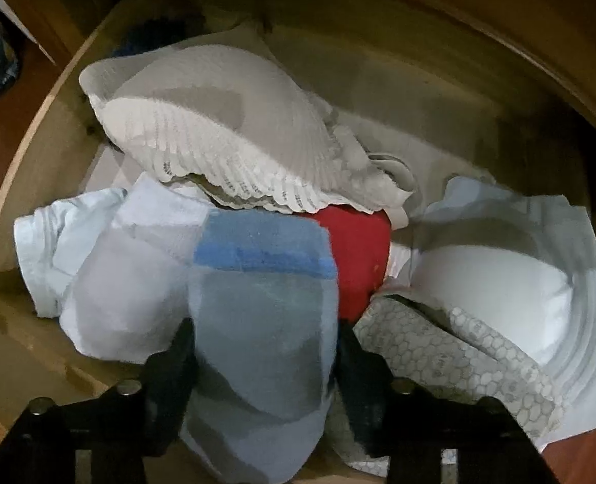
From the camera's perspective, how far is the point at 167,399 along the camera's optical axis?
0.070 metres

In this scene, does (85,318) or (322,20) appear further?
(322,20)

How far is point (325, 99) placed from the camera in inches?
8.71

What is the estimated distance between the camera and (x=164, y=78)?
0.139m

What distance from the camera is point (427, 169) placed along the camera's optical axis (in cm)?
21.8

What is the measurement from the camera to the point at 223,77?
144 mm

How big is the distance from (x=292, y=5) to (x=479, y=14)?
178mm

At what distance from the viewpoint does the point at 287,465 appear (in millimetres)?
99

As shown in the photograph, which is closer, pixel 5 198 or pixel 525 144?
pixel 5 198

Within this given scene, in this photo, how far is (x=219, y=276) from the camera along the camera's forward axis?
0.328ft

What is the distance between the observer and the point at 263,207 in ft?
0.510

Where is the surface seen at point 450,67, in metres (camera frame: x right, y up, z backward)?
(0.127, 0.141, -0.208)

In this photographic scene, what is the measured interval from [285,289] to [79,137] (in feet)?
0.614

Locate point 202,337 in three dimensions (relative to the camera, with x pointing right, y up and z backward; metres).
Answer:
(-0.031, -0.031, -0.097)

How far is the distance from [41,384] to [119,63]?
0.598ft

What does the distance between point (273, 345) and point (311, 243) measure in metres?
0.037

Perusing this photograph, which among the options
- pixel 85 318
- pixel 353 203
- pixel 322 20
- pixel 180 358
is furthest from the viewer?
pixel 322 20

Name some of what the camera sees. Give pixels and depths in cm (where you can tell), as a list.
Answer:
- darker blue band (265, 260)
- drawer (11, 184): 12.8 cm
- patterned grey garment (462, 358)
